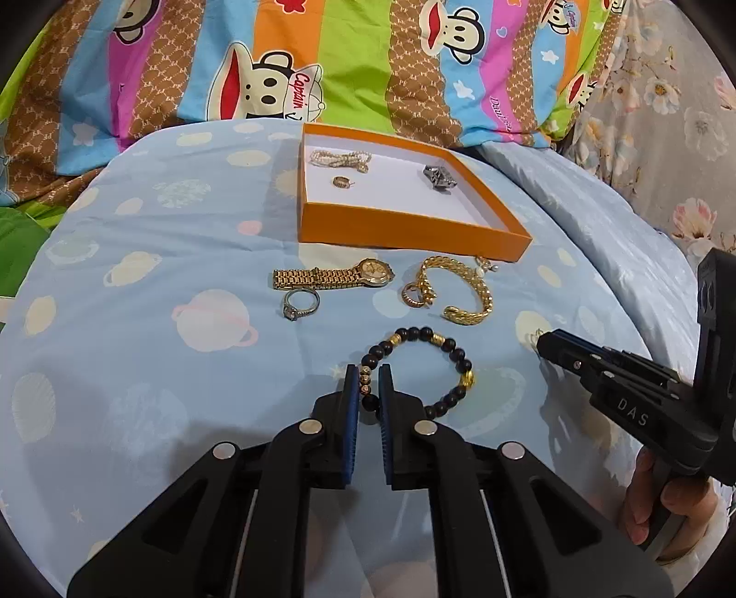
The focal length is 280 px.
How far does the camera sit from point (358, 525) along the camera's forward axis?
0.303ft

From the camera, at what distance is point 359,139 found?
326 millimetres

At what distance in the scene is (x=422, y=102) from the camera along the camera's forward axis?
493 millimetres

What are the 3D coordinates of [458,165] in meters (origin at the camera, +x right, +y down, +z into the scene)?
(0.123, -0.179, 0.339)

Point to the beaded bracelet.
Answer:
[416,373]

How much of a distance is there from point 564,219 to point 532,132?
0.510 meters

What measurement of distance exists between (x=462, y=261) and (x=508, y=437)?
14.5 centimetres

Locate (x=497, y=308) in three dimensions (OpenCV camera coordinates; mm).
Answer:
(99, 7, 202)

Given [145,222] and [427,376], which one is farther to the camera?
[145,222]

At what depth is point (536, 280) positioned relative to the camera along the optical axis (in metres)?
0.247

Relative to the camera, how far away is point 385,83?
44.8cm

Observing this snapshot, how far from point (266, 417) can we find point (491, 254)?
0.727ft

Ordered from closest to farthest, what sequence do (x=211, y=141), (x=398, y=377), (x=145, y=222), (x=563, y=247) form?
(x=398, y=377), (x=145, y=222), (x=211, y=141), (x=563, y=247)

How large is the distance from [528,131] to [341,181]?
0.720 metres

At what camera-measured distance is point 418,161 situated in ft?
1.189

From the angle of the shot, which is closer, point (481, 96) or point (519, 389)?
point (519, 389)

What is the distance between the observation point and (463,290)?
0.205 meters

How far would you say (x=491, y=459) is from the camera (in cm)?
6.3
